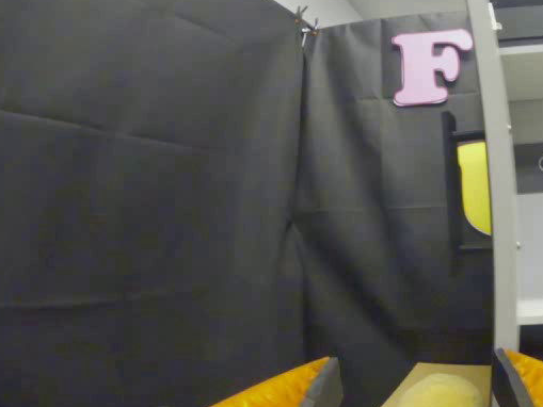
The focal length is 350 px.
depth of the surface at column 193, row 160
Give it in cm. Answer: 91.9 cm
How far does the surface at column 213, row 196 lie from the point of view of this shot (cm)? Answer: 95.1 cm
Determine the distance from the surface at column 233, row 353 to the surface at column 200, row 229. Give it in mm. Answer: 391 mm
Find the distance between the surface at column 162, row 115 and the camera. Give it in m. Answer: 0.856 m
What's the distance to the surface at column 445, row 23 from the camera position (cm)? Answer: 105.7 cm
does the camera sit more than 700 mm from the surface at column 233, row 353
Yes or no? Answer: Yes
